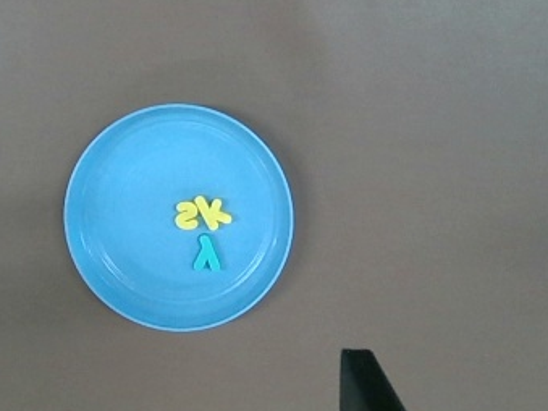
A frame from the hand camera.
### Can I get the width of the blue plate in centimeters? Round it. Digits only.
20

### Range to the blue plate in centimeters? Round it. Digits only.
56

